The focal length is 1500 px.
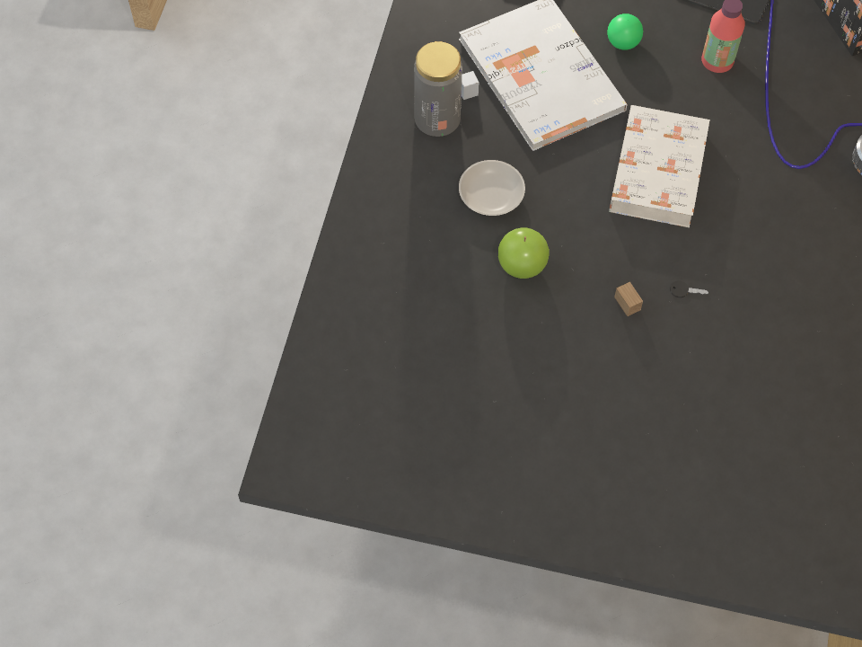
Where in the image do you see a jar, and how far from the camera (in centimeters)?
(437, 89), 222.1 centimeters

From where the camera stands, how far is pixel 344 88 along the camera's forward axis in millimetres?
3275

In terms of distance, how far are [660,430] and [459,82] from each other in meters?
0.597

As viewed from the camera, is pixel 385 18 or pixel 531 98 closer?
pixel 531 98

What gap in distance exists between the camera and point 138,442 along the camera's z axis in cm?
287.4

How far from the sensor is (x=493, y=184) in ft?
7.502

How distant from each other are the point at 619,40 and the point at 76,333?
1.263 meters

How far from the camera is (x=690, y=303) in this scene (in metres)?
2.195

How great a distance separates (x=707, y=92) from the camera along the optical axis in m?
2.376

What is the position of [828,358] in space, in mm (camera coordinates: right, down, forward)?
(570, 51, 2153)

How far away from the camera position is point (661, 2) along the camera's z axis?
2463 mm

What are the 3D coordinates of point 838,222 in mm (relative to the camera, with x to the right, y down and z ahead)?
(614, -152, 2262)

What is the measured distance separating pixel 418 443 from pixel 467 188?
0.425 m

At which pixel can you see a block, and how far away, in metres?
[470,85], 2.340 metres

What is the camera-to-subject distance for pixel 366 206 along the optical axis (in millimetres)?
2272

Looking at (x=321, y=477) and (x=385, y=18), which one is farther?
(x=385, y=18)

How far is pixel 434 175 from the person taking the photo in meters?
2.299

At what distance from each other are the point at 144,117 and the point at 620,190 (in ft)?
4.468

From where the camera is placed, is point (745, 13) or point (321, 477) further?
point (745, 13)
